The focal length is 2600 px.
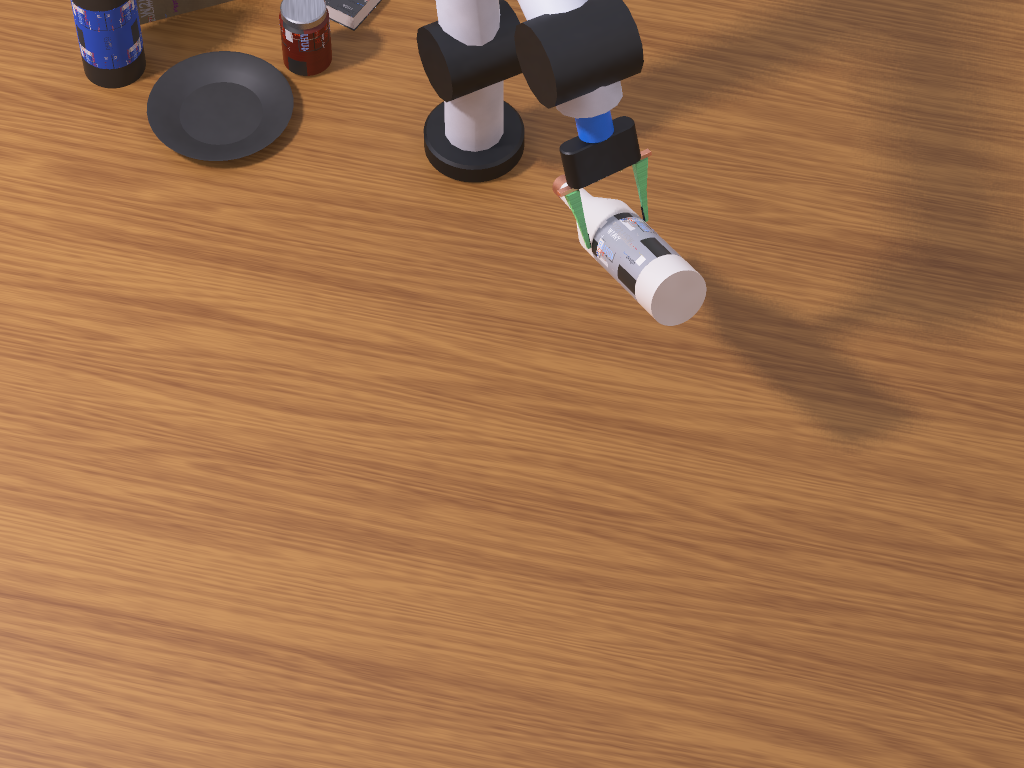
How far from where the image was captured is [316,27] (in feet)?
11.821

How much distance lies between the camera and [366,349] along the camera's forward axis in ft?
11.151

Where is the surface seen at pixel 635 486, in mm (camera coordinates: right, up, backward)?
(156, -129, -3276)

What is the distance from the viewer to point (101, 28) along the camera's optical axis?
3562mm

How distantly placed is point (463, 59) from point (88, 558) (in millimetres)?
806

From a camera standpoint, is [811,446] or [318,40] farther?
[318,40]

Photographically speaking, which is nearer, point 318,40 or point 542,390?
point 542,390

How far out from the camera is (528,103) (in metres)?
3.649

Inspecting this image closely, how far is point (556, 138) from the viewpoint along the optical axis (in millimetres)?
3612

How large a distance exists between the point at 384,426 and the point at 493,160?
1.444ft

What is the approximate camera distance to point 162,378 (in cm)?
337.0

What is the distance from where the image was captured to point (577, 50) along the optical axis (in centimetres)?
298.2

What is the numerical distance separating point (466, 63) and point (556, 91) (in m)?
0.423

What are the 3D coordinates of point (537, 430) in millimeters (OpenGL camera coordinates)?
(33, -59, -3326)

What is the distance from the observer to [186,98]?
143.55 inches

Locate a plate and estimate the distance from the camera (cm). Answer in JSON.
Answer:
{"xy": [220, 106], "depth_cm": 363.8}

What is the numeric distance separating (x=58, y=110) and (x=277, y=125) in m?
0.313

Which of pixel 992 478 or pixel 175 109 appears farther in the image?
pixel 175 109
